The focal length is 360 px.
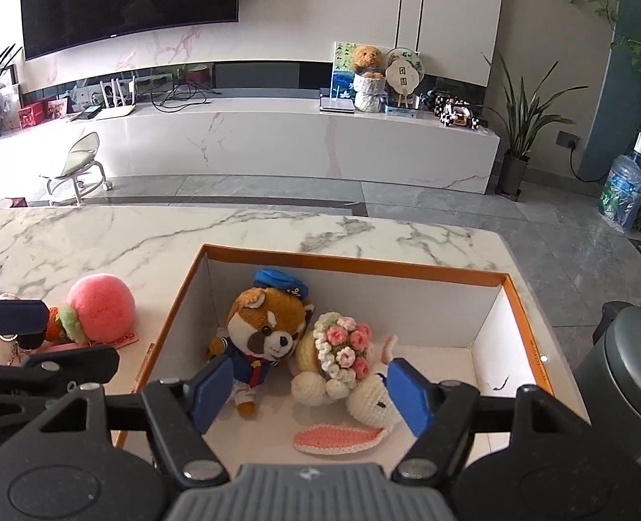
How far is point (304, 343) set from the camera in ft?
1.016

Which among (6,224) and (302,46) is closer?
(6,224)

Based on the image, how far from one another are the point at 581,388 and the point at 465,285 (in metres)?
0.416

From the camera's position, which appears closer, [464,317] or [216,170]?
[464,317]

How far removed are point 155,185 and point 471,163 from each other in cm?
144.4

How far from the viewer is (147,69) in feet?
4.916

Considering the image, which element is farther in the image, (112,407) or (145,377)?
(145,377)

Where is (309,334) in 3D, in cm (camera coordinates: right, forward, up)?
(-0.9, 31.4, -6.4)

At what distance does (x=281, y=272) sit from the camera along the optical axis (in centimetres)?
33.3

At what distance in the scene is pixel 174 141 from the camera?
1494 millimetres

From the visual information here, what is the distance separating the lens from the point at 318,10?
1.363 meters

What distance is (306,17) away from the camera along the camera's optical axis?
1.386m

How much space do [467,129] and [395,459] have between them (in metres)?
1.556

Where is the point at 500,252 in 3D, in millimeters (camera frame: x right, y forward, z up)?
(300, 560, 15)

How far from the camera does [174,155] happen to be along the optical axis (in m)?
1.530

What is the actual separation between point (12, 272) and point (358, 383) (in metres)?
0.558

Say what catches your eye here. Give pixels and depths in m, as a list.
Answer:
- box (519,308): 0.290 m

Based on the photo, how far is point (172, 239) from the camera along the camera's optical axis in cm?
52.6
